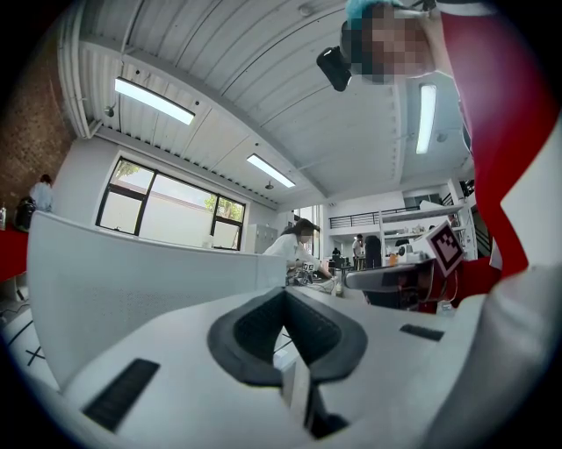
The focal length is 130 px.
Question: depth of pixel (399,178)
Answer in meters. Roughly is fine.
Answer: 2.34 m

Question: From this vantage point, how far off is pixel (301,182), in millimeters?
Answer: 3438 mm

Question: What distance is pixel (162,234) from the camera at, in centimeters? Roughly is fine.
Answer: 227 cm

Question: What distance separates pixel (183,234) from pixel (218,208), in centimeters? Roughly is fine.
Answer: 115 cm

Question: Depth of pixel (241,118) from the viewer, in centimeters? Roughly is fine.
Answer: 148 cm

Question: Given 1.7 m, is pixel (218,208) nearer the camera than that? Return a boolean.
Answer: False

